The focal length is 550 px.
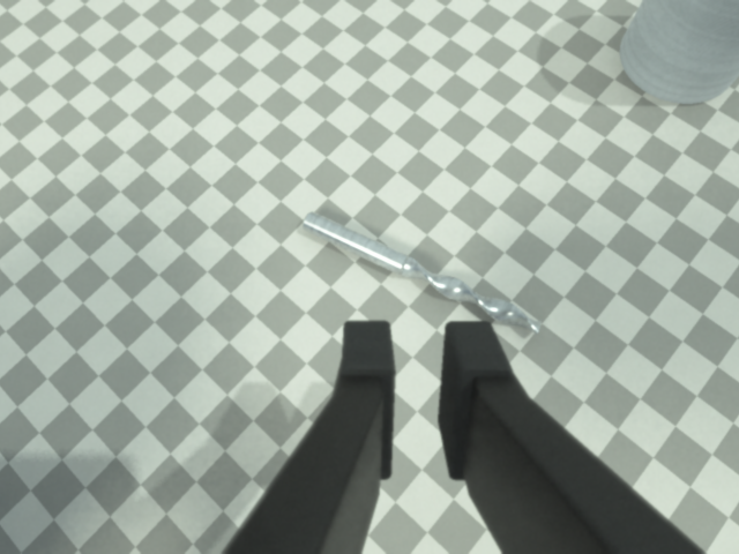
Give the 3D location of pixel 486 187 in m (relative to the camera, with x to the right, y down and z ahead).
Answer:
(0.033, -0.026, 0.158)

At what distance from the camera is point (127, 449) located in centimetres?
13.6

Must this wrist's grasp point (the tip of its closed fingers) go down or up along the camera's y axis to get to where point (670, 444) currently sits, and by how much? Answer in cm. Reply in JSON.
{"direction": "down", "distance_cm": 2.3}

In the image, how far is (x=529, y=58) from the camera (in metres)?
0.174

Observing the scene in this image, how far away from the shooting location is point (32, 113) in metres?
0.173

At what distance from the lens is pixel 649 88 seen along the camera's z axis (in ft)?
0.540

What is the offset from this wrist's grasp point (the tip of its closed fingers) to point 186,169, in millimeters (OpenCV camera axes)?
(-63, -49, 70)

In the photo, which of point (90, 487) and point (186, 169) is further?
point (186, 169)

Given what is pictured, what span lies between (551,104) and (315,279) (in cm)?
8.9

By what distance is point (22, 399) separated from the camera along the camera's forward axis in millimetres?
141

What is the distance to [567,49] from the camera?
0.573 feet

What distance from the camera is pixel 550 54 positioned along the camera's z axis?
174mm

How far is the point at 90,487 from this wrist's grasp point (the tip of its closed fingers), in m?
0.092

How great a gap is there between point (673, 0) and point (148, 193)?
15.1 cm

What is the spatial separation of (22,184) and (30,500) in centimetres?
9.1

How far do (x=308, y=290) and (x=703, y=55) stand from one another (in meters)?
0.122

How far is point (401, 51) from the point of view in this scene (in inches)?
6.96

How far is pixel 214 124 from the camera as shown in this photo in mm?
169

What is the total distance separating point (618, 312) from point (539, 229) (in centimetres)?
3.0

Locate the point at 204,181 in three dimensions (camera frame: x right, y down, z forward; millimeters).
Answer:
(-49, -28, 162)

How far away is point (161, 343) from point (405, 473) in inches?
2.82

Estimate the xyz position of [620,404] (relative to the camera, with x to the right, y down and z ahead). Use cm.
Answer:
(6.1, 3.1, 13.6)
